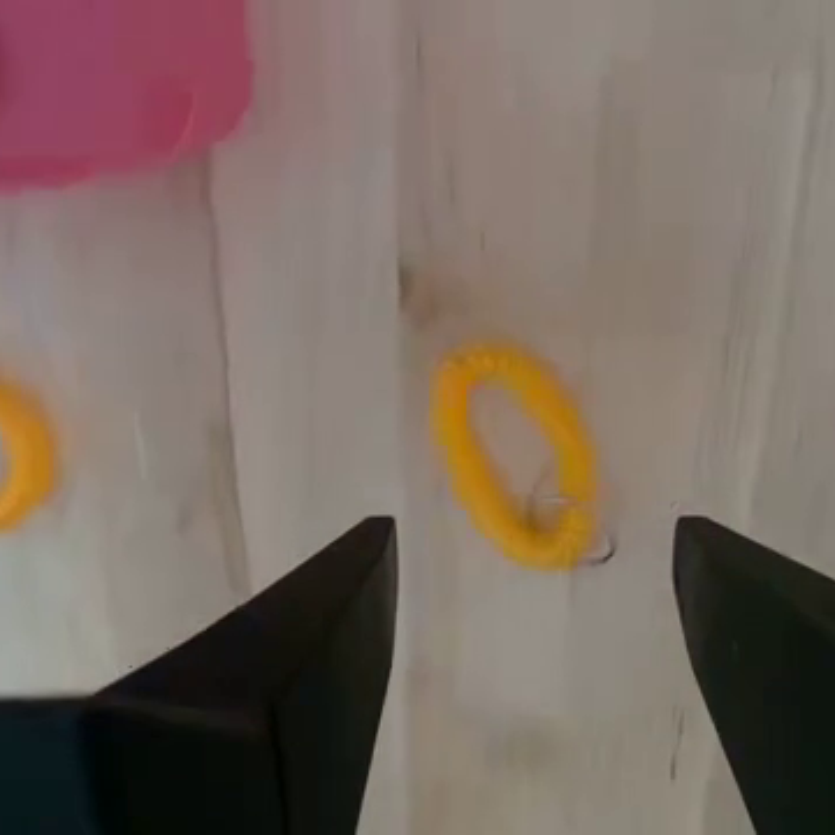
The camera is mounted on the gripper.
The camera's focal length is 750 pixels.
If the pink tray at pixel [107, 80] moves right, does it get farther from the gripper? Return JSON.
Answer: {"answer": false}
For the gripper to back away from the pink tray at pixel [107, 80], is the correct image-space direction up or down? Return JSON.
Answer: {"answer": "down"}
